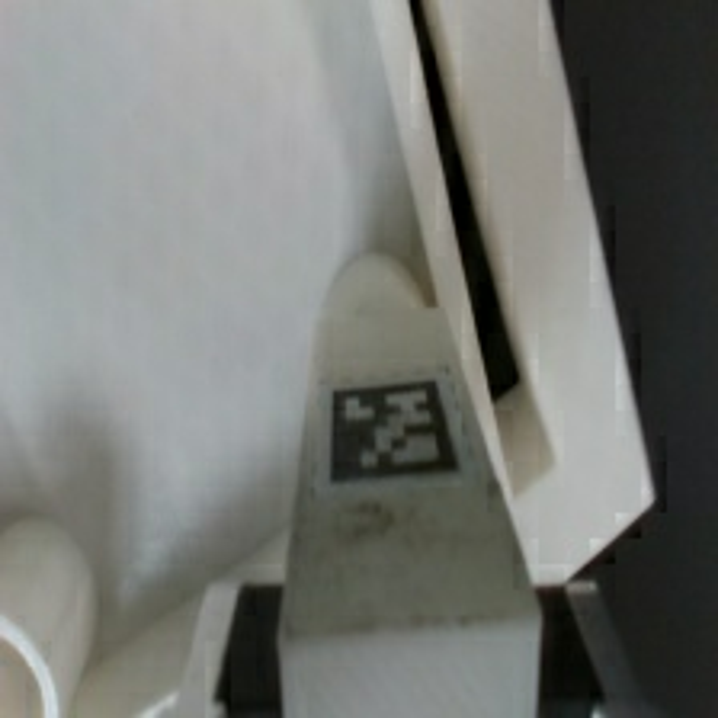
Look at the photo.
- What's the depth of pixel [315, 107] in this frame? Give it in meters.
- 0.124 meters.
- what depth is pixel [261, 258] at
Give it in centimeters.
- 12.6 centimeters.
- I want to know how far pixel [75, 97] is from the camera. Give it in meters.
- 0.124 meters.
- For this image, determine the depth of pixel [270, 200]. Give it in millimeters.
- 123 millimeters.
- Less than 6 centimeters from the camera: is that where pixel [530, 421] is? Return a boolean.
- False
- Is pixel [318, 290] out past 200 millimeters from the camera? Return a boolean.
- False
